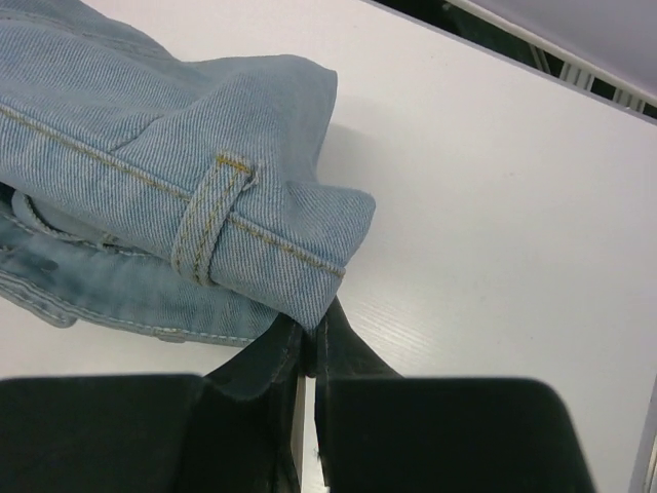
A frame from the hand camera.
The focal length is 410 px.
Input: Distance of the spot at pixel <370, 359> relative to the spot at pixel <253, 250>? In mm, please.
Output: 52 millimetres
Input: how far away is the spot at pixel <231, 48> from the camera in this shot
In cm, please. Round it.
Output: 45 centimetres
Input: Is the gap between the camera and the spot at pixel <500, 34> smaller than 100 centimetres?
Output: yes
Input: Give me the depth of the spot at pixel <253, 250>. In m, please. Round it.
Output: 0.12 metres
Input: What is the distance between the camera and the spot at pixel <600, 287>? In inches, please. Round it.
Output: 17 inches
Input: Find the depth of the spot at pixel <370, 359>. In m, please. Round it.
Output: 0.09 metres
